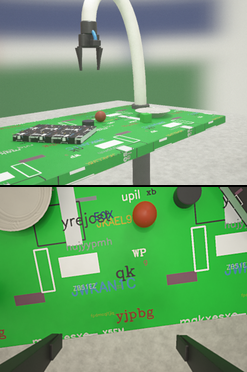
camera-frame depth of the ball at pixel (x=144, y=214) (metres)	0.240
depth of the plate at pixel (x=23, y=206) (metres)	0.274
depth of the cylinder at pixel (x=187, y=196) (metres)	0.256
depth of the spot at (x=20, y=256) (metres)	0.288
